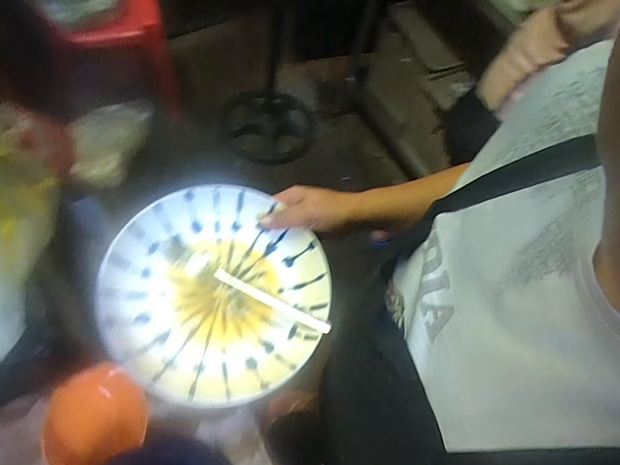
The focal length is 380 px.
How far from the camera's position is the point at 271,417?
1.435 feet

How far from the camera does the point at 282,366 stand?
1.261 feet

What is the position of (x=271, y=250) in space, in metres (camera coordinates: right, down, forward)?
(-0.046, 0.022, 0.451)

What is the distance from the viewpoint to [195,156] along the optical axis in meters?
1.612

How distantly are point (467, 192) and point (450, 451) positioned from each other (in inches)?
6.67

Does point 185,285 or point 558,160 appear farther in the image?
point 185,285

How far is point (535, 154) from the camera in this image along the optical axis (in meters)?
0.233

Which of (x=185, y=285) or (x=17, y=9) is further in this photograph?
(x=17, y=9)

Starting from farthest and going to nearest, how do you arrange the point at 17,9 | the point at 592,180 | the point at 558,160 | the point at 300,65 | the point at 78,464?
the point at 300,65, the point at 17,9, the point at 78,464, the point at 558,160, the point at 592,180

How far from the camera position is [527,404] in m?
0.187

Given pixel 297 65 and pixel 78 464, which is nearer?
pixel 78 464

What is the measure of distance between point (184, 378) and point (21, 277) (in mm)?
209

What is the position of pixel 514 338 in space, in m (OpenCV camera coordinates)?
(0.110, 0.057, 0.204)

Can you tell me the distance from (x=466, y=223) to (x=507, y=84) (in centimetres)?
57.4

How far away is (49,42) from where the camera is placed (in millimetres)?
1202

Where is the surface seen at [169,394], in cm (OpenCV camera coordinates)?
(-12.2, 14.2, 33.2)

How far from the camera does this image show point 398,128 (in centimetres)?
147.5

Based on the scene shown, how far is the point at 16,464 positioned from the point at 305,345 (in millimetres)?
313

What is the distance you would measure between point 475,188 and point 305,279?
0.220 meters

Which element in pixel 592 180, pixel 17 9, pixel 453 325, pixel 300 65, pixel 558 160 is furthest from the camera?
pixel 300 65

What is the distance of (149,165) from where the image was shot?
1444 mm

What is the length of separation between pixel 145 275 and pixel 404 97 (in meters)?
1.262

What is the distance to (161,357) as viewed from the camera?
1.212 feet
